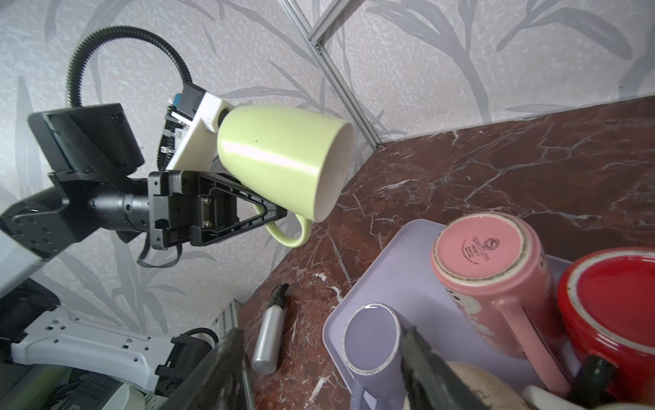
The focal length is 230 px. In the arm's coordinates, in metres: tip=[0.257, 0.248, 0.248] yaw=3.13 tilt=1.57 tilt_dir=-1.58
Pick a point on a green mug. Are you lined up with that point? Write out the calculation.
Green mug: pixel (285, 150)
Going straight down, the gripper lands: below the image
Offset right in the image ≈ 0.011 m
Offset up in the image ≈ 0.108 m
Image right, in the arm's axes = (cos(yaw), sin(yaw)) = (cos(3.13), sin(3.13)) = (-1.000, 0.012)
Image up, in the arm's axes = (-sin(yaw), cos(yaw)) = (-0.012, -1.000)
Move = offset right × image right + offset up × image up = 0.011 × (-1.000, 0.012) + 0.108 × (-0.012, -1.000) = (-0.012, -0.108) m
New position = tip + move = (0.257, 0.248) + (-0.012, -0.108) = (0.245, 0.140) m
Length of the move = √((-0.012)² + (-0.108)²) = 0.109 m
Lined up (within 0.02 m)? 0.109 ≥ 0.02, so no
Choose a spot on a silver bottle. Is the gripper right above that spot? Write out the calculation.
Silver bottle: pixel (269, 340)
Going straight down, the gripper lands: below the image
Offset right in the image ≈ -0.271 m
Offset up in the image ≈ 0.227 m
Image right, in the arm's axes = (cos(yaw), sin(yaw)) = (cos(3.13), sin(3.13)) = (-1.000, 0.012)
Image up, in the arm's axes = (-sin(yaw), cos(yaw)) = (-0.012, -1.000)
Move = offset right × image right + offset up × image up = -0.271 × (-1.000, 0.012) + 0.227 × (-0.012, -1.000) = (0.268, -0.230) m
New position = tip + move = (0.257, 0.248) + (0.268, -0.230) = (0.525, 0.018) m
Length of the move = √(0.268² + (-0.230)²) = 0.353 m
Lined up (within 0.02 m)? 0.353 ≥ 0.02, so no
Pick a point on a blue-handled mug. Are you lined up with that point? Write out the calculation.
Blue-handled mug: pixel (374, 328)
Going straight down, the gripper lands: below the image
Offset right in the image ≈ -0.035 m
Offset up in the image ≈ 0.111 m
Image right, in the arm's axes = (cos(yaw), sin(yaw)) = (cos(3.13), sin(3.13)) = (-1.000, 0.012)
Image up, in the arm's axes = (-sin(yaw), cos(yaw)) = (-0.012, -1.000)
Move = offset right × image right + offset up × image up = -0.035 × (-1.000, 0.012) + 0.111 × (-0.012, -1.000) = (0.034, -0.111) m
New position = tip + move = (0.257, 0.248) + (0.034, -0.111) = (0.291, 0.137) m
Length of the move = √(0.034² + (-0.111)²) = 0.116 m
Lined up (within 0.02 m)? 0.116 ≥ 0.02, so no
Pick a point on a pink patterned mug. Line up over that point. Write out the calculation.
Pink patterned mug: pixel (490, 262)
Going straight down, the gripper lands: below the image
Offset right in the image ≈ 0.093 m
Offset up in the image ≈ 0.091 m
Image right, in the arm's axes = (cos(yaw), sin(yaw)) = (cos(3.13), sin(3.13)) = (-1.000, 0.012)
Image up, in the arm's axes = (-sin(yaw), cos(yaw)) = (-0.012, -1.000)
Move = offset right × image right + offset up × image up = 0.093 × (-1.000, 0.012) + 0.091 × (-0.012, -1.000) = (-0.094, -0.090) m
New position = tip + move = (0.257, 0.248) + (-0.094, -0.090) = (0.163, 0.158) m
Length of the move = √((-0.094)² + (-0.090)²) = 0.130 m
Lined up to begin with (within 0.02 m)? 0.130 ≥ 0.02, so no
